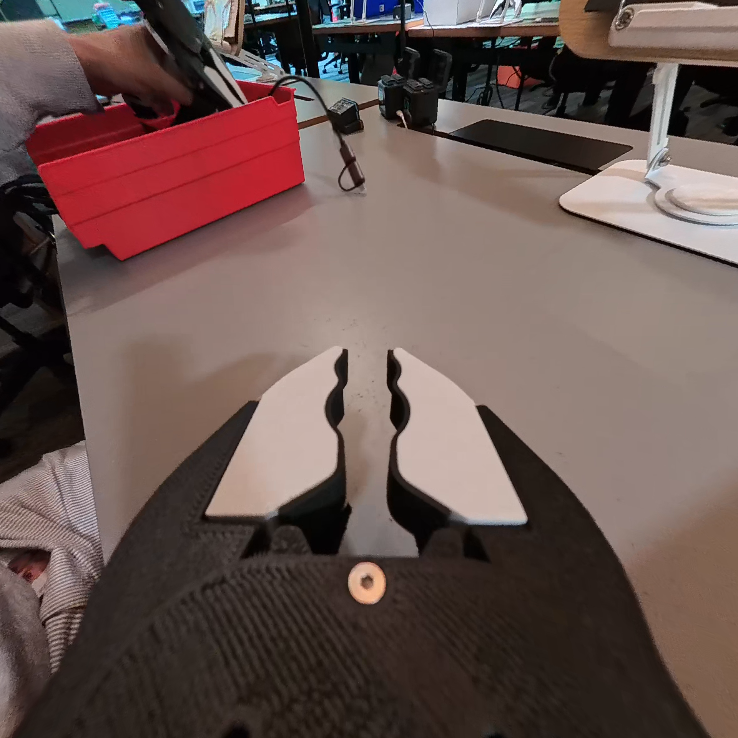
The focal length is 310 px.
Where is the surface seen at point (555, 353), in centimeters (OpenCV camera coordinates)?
(13.3, -1.1, 22.1)

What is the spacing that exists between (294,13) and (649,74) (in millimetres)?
3386

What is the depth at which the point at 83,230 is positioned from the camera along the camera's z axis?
323 mm

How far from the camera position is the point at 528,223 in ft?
1.086

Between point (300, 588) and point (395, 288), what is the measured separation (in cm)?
26.2

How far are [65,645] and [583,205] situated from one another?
0.596 meters

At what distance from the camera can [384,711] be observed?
0.126 feet

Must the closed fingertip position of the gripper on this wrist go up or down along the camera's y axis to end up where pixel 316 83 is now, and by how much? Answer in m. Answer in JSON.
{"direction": "up", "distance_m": 0.821}

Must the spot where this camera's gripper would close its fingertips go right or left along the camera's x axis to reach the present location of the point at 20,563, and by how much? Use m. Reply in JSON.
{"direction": "left", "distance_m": 0.285}

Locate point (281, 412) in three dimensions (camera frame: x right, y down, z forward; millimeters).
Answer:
(-26, 13, 92)

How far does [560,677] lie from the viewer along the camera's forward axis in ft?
0.135

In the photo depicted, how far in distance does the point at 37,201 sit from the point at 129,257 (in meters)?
0.557

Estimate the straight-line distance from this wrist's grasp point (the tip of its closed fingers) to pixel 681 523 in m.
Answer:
0.172

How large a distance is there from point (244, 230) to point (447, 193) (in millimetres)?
259

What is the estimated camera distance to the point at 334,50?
228.4cm

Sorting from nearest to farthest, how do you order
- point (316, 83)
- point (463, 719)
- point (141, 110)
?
point (463, 719), point (141, 110), point (316, 83)

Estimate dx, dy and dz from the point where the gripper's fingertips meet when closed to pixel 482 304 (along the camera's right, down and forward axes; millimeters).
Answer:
(96, -47, 115)

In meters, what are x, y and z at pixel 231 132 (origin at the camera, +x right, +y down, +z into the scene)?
(-0.153, -0.263, 0.345)

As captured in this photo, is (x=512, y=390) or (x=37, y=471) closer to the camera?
(x=512, y=390)

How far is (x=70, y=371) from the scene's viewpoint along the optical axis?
117.9cm

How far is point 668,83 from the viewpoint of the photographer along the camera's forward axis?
26.8cm

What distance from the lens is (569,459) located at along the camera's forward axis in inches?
6.86

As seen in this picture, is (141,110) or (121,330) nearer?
(121,330)

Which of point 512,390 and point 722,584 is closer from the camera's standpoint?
point 722,584

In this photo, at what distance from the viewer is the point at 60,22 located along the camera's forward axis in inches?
157.44

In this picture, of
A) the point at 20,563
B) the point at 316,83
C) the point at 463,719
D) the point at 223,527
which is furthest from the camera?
the point at 316,83

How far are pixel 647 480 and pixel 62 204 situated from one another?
514mm
